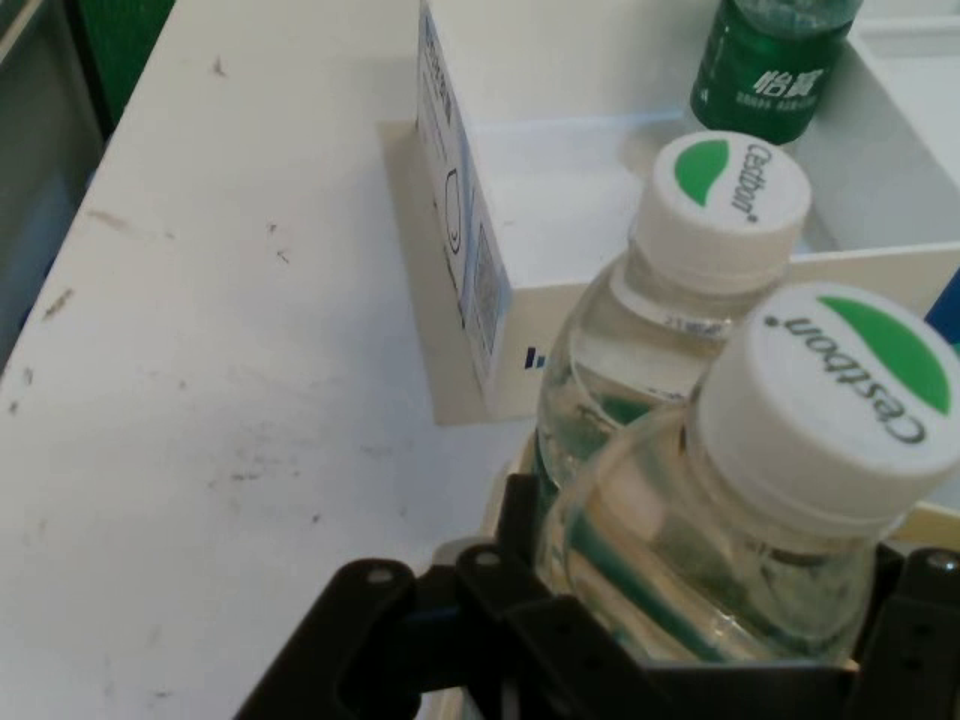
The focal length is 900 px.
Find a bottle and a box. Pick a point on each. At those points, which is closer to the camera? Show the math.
Bottle: at (771, 53), depth ≈ 40.3 cm
Box: at (551, 104), depth ≈ 48.8 cm
Compare the depths: 40.3 < 48.8
Closer to the camera: bottle
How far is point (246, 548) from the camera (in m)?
0.331
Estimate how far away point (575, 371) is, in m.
0.212
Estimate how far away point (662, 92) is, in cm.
49.7
